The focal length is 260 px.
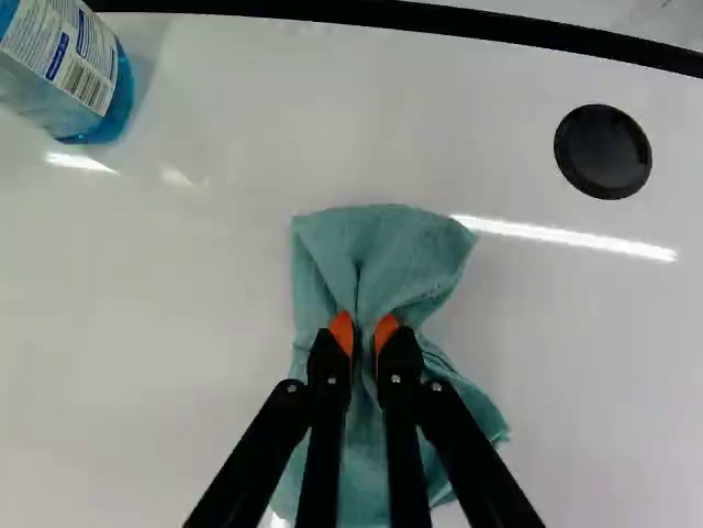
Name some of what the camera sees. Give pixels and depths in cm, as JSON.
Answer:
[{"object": "black disc", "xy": [602, 150], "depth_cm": 22.6}, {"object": "towel", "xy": [378, 259], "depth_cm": 18.3}]

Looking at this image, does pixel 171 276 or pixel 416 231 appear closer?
pixel 416 231

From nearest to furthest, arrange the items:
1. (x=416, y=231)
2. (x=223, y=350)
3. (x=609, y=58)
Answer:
(x=416, y=231) < (x=223, y=350) < (x=609, y=58)

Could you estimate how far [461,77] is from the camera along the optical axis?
23.6 centimetres

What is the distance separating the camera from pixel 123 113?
0.755 ft

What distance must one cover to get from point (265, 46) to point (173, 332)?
0.270 metres

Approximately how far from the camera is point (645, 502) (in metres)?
0.194

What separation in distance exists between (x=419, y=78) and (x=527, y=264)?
19.1 centimetres

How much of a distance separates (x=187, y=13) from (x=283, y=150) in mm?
179

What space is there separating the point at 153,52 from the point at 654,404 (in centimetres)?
54.1

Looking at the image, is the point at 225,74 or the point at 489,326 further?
the point at 225,74

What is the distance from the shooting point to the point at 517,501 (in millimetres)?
79

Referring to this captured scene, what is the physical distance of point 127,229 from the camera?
0.737ft

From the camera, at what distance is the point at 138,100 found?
0.238 m

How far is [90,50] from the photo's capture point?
19.1 cm

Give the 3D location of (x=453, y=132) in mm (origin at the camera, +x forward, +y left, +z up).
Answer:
(230, -81, 124)

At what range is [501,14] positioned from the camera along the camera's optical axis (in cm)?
23.9

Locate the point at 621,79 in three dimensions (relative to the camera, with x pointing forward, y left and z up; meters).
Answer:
(0.234, -0.244, 0.180)
